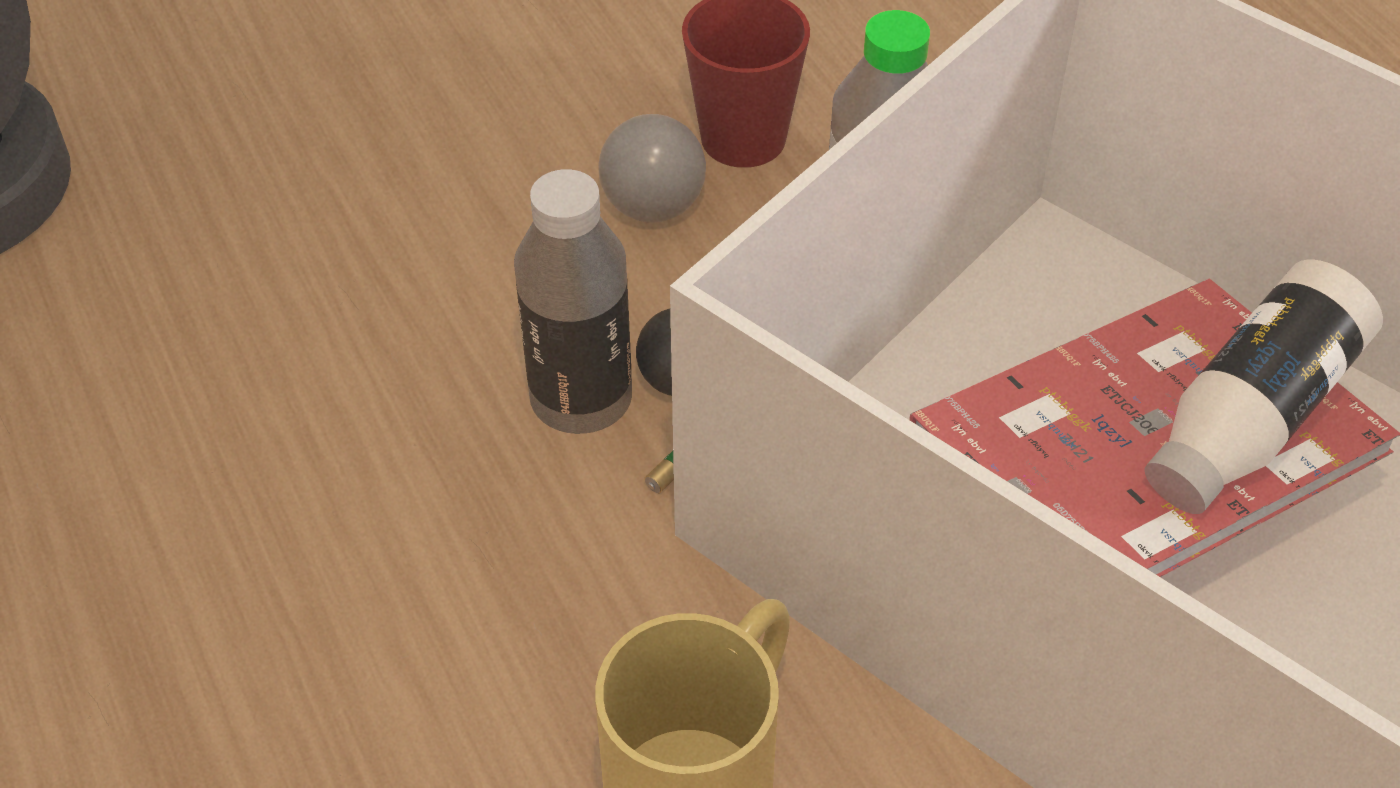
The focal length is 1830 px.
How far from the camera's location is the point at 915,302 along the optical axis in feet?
3.01

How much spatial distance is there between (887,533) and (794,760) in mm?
119

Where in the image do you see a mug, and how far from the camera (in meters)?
(692,701), 0.760 meters

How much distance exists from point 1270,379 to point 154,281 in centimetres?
55.8

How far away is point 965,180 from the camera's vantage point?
886 millimetres

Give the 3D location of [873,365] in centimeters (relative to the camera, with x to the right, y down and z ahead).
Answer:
(8.6, -1.4, 90.9)

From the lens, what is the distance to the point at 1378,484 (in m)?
0.86

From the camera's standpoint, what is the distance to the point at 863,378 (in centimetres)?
90.4

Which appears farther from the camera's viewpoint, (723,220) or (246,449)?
(723,220)

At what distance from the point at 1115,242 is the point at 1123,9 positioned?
141 millimetres

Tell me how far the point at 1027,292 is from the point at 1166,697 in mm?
324

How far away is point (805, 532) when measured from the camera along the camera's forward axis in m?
0.76

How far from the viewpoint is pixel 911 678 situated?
779 mm

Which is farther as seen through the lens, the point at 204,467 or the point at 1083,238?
the point at 1083,238

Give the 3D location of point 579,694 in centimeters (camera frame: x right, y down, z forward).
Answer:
(-5.2, 13.1, 79.4)

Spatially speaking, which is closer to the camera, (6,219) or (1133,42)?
(1133,42)

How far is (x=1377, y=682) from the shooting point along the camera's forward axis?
0.79m

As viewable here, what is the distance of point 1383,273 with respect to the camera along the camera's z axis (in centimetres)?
85.9
